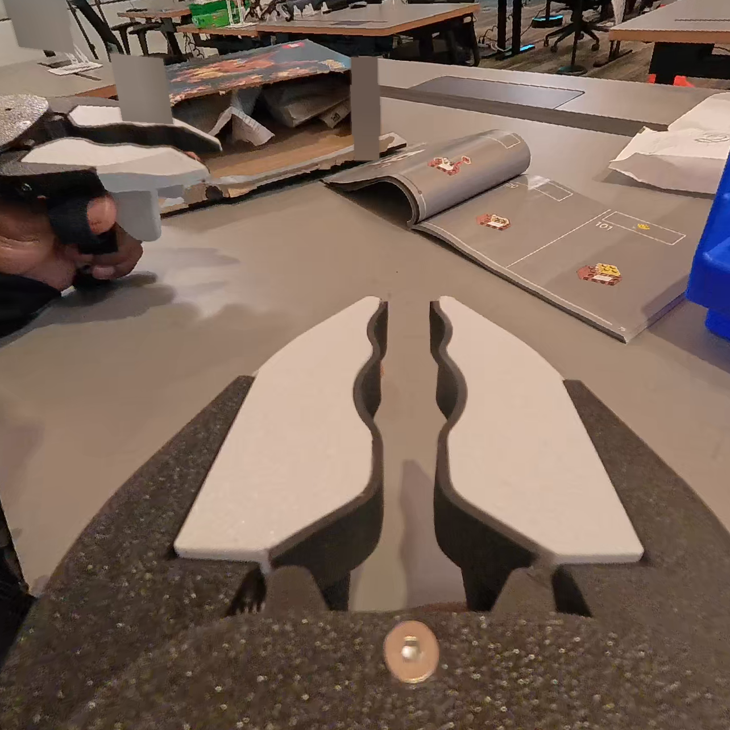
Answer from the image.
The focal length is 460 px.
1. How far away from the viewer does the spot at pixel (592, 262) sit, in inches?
11.3 inches
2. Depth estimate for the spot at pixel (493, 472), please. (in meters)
0.075 meters
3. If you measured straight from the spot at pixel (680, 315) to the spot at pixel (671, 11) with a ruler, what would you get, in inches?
78.9 inches
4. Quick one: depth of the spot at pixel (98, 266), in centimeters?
34.3 centimeters
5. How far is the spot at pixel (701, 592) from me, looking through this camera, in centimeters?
5.8 centimeters
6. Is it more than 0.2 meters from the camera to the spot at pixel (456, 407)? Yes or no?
no
